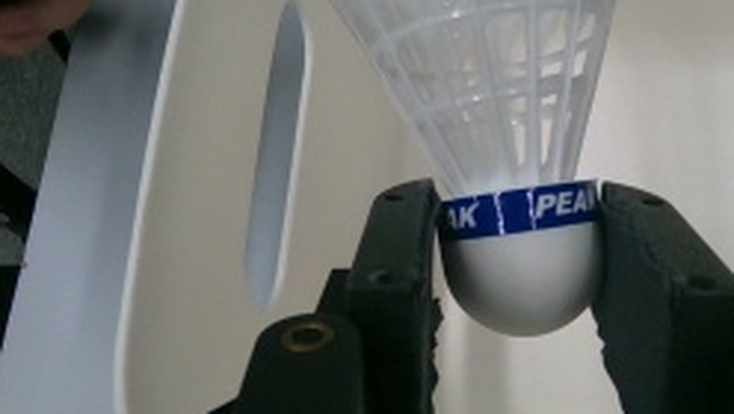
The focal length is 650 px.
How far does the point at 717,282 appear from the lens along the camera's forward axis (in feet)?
0.23

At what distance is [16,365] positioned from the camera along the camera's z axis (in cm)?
28.1

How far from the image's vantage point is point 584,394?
231mm

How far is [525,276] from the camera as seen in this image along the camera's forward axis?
0.09 m

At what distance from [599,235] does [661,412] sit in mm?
28

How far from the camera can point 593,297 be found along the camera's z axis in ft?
0.30

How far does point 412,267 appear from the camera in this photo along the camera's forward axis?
0.256 feet

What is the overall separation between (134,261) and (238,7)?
6.6cm

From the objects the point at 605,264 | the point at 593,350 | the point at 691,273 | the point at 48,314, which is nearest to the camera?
the point at 691,273

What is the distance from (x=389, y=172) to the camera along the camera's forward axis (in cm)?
23.6

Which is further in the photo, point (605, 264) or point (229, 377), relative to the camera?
point (229, 377)

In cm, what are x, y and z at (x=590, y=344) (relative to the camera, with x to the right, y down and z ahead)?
(8.5, 5.2, 23.6)

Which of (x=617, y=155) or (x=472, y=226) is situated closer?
(x=472, y=226)

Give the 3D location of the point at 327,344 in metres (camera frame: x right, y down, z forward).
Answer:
(-0.004, 0.015, 0.070)

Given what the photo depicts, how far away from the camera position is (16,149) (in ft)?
3.70

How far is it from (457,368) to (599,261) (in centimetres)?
16.1

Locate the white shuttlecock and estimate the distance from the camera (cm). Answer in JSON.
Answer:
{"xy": [519, 211], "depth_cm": 8.8}

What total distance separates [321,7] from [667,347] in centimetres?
14.9
